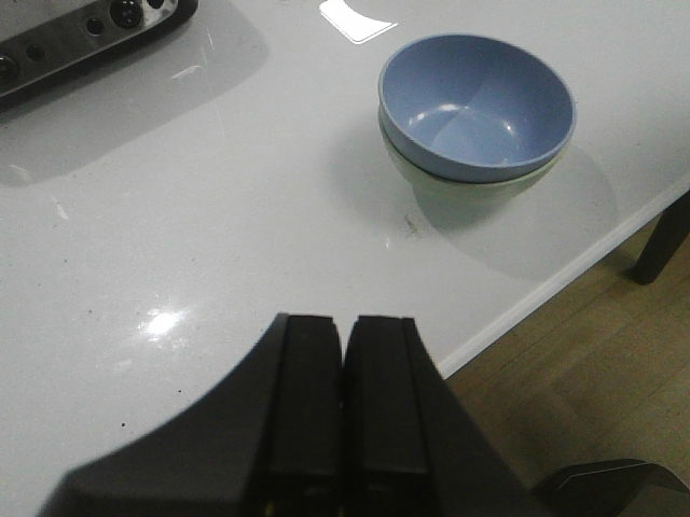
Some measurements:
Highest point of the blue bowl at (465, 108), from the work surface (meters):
0.08
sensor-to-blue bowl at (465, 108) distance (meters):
0.42
